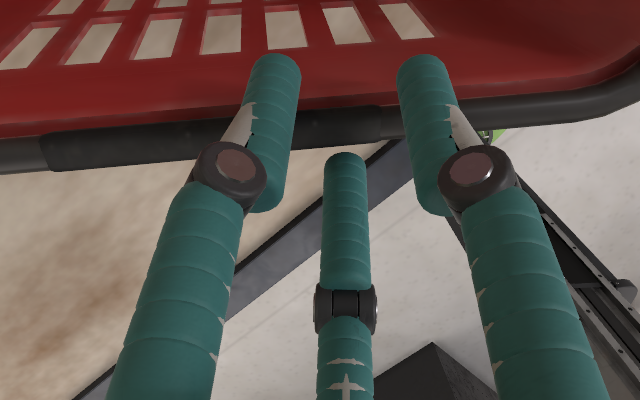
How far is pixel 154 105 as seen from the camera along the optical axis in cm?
13.3

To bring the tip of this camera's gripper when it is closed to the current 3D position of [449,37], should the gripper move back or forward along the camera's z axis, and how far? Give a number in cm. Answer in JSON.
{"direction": "forward", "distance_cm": 3.7}

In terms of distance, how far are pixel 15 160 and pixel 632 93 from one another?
0.18 metres

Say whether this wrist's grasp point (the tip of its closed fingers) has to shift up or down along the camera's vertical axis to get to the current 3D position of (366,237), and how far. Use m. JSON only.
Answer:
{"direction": "down", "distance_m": 0.029}

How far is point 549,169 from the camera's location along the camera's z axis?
61.99 inches

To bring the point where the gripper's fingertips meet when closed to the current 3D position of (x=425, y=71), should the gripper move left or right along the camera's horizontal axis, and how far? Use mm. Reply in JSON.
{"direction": "right", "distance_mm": 19}

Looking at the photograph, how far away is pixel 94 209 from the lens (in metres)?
0.41

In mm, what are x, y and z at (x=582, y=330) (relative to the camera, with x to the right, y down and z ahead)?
(37, 19, 65)

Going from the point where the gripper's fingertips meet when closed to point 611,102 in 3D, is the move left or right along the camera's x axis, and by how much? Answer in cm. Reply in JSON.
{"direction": "right", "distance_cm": 8.0}

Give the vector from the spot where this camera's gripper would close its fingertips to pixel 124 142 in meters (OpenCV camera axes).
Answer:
(-0.062, 0.003, -0.002)

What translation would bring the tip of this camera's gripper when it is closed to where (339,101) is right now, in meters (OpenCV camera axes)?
(-0.002, -0.011, 0.008)

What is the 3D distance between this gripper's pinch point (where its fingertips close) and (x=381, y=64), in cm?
3.5

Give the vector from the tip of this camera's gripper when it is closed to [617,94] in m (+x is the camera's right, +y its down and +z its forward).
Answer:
(0.081, -0.013, 0.008)

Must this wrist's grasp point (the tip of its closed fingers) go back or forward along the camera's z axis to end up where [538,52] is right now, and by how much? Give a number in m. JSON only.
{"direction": "forward", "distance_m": 0.025}

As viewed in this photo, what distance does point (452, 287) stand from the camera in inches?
72.34

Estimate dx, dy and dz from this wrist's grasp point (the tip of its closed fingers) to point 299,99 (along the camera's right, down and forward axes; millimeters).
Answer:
(-14, -11, 7)

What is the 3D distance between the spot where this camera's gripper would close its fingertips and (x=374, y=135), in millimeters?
10

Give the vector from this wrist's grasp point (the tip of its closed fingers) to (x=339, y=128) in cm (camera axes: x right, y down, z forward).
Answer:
(-0.2, -0.2, 0.3)
